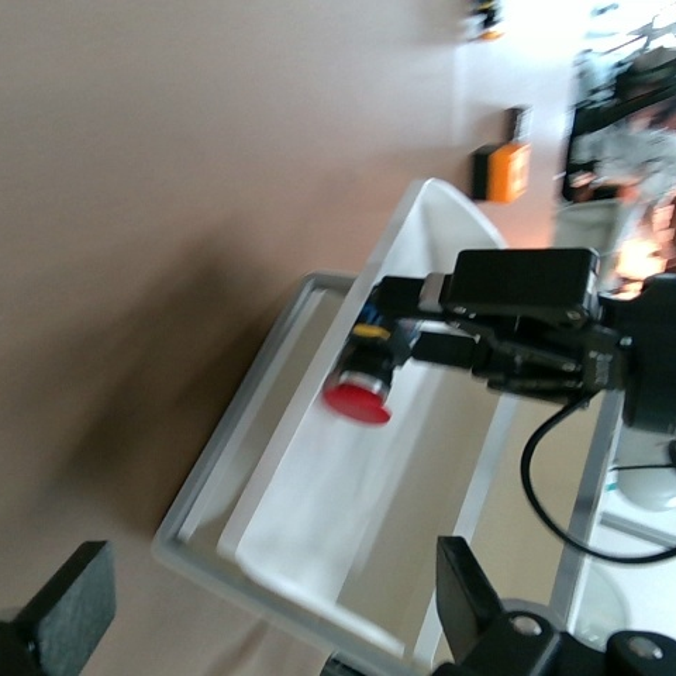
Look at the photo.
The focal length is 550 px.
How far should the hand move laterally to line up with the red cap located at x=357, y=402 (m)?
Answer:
0.035 m to the right
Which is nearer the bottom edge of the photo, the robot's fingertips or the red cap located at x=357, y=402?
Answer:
The robot's fingertips
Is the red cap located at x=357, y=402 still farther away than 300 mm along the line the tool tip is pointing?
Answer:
No
